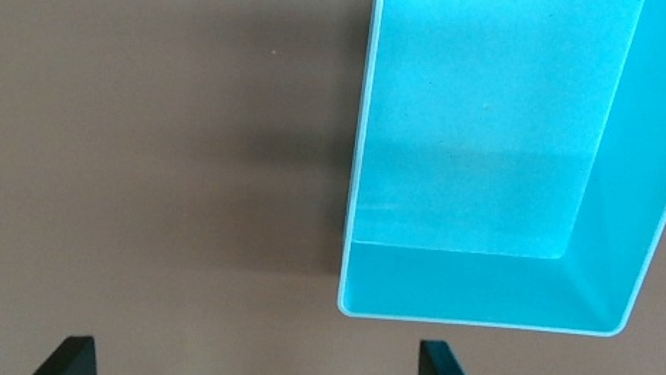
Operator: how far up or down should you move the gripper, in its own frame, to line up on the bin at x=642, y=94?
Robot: Go 7.5 centimeters up.
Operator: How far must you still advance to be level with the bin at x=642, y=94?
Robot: Something like 28.3 centimeters.
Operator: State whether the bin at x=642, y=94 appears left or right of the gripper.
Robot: The answer is right.
